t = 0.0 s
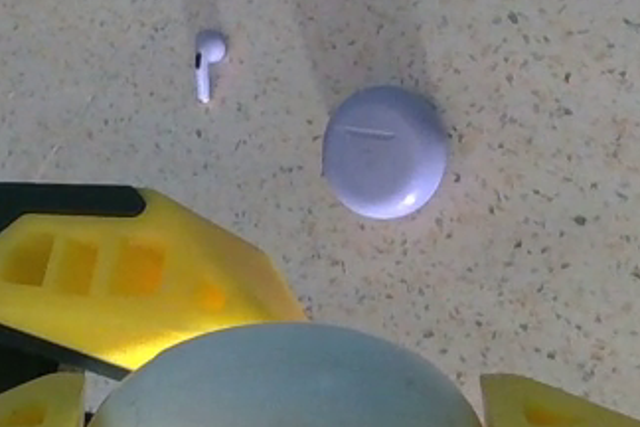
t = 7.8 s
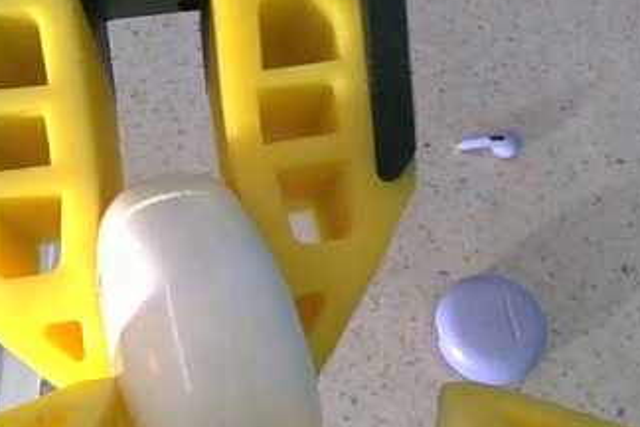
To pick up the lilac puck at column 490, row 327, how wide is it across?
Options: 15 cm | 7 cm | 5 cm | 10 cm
5 cm
